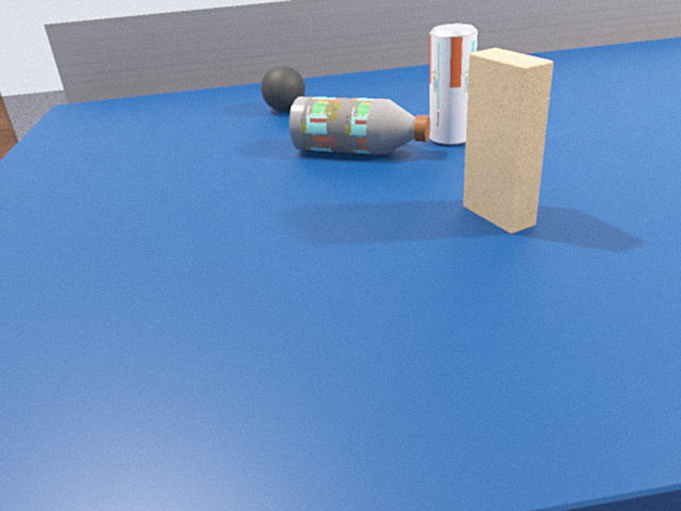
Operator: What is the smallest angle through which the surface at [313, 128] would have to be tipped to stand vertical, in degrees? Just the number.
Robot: 11
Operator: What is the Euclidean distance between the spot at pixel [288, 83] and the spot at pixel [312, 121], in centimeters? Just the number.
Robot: 18.4
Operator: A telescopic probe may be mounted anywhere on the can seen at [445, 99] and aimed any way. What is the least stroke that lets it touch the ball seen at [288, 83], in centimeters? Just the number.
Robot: 22.4
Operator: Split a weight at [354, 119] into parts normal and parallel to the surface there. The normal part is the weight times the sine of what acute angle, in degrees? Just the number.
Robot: 32
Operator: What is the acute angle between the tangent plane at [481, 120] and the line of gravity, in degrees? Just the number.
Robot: 0
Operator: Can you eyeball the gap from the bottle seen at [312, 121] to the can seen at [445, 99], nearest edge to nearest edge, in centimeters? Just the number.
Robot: 1.7
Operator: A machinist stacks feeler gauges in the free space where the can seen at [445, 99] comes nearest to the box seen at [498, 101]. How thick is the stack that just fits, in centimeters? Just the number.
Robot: 14.9
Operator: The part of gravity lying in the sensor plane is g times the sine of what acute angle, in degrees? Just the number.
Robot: 59
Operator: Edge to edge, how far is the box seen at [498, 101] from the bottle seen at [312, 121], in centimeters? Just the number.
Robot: 12.5
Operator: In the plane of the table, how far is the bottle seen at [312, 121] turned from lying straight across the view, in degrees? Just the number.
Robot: 19
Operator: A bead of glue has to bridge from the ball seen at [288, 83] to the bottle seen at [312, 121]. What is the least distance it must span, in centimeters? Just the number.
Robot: 11.3
